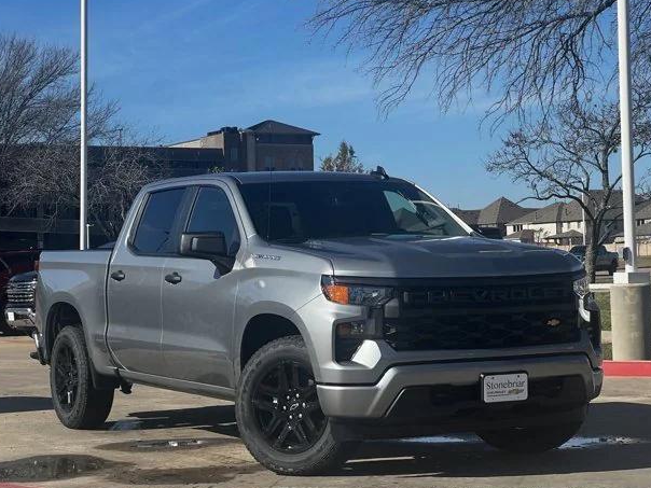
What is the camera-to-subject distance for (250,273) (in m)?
6.93

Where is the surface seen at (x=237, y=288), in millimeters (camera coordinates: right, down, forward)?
(-566, 285, 6990)

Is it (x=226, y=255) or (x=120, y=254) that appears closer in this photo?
(x=226, y=255)

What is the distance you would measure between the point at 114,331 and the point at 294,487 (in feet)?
8.42

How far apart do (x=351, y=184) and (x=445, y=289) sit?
190cm

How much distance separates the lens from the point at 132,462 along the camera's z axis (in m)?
7.42

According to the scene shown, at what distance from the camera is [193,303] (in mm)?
7440

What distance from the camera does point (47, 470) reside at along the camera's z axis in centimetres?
720

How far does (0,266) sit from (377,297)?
55.7 ft

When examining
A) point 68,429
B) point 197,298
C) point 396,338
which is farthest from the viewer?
point 68,429

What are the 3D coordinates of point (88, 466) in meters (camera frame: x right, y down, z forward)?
(-1.59, 1.50, 7.29)

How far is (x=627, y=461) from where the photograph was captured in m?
7.03

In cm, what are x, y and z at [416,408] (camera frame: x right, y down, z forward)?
(51, 93, 613)

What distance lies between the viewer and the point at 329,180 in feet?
26.1

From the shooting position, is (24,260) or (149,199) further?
(24,260)

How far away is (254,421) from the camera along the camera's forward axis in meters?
6.67

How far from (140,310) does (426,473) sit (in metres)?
2.54

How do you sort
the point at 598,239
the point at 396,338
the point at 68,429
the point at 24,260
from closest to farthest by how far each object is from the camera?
the point at 396,338
the point at 68,429
the point at 24,260
the point at 598,239

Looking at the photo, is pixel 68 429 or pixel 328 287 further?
pixel 68 429

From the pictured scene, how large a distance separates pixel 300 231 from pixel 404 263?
4.26 ft

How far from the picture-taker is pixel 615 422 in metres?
8.71

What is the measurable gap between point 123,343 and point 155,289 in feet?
2.11

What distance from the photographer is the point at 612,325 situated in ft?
40.5
